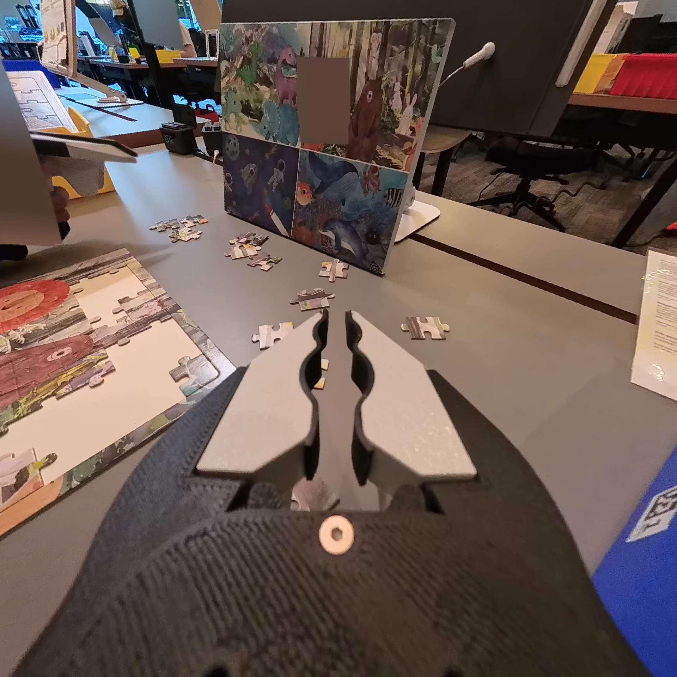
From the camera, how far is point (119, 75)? roughly 129.2in
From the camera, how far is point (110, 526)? roughly 2.1in
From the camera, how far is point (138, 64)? roughly 120.3in
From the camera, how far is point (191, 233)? roughly 16.5in
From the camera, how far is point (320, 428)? roughly 8.3in
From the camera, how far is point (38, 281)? roughly 13.1in
